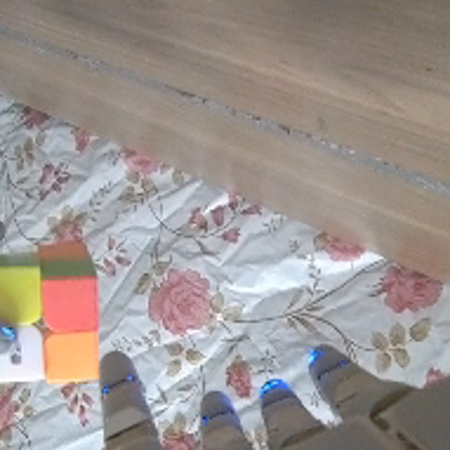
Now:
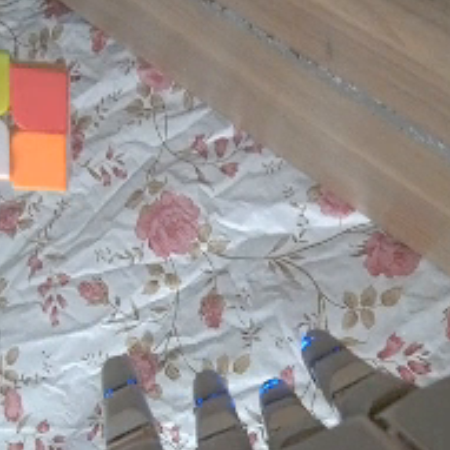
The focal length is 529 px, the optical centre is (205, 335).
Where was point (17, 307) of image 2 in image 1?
[44, 413]
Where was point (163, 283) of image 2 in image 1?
[185, 361]
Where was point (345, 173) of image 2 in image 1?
[349, 220]
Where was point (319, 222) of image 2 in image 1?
[331, 269]
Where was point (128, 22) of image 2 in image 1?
[108, 120]
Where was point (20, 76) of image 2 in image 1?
moved
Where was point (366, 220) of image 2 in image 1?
[378, 258]
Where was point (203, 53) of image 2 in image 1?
[189, 137]
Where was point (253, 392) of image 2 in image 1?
out of view
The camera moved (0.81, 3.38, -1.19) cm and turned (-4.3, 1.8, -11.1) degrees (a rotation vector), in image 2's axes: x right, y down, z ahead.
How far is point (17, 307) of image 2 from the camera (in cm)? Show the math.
Same point in image 1: (44, 413)
Lens distortion: small, but non-square pixels can throw off triangulation
Estimated depth ≈ 72.5 cm
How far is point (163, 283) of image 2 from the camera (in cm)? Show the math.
Same point in image 1: (185, 361)
Lens distortion: small, but non-square pixels can throw off triangulation
Estimated depth ≈ 66.8 cm
